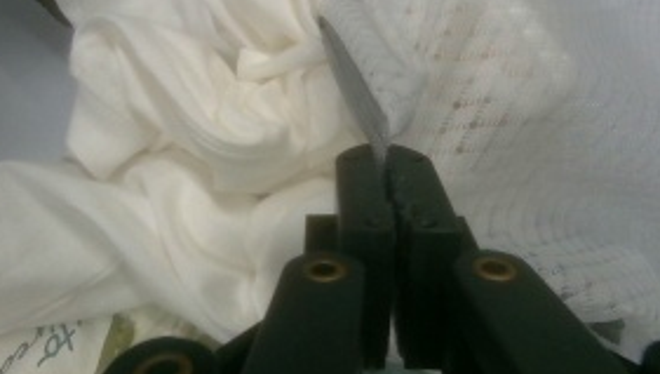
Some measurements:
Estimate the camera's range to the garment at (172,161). around 17.4cm
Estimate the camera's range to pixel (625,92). around 23.4cm
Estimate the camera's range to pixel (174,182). around 17.1cm
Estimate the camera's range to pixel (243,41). around 16.9cm
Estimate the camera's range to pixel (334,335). around 5.9cm
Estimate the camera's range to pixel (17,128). around 27.2cm
